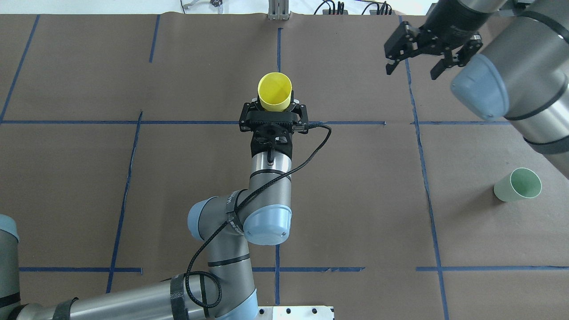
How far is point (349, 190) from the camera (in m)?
0.828
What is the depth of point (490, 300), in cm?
73.7
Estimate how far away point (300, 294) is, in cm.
73.6
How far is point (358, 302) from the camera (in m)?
0.732
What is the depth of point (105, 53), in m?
0.977
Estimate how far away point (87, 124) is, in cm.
89.1
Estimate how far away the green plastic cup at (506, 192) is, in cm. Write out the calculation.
Opposite edges: (499, 182), (513, 202)
Real span ~ 6.2 cm
Span in pixels = sqrt((513 - 499)**2 + (202 - 182)**2) = 24 px
Focal length ~ 310 px
Distance = focal length * real span / span in pixels = 310 * 6.2 / 24 = 80.1 cm
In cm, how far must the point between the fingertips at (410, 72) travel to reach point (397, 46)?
9.8
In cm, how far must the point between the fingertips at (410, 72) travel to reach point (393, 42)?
10.1
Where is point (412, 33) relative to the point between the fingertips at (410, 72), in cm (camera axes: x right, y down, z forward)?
-3.5, -3.6, -9.6
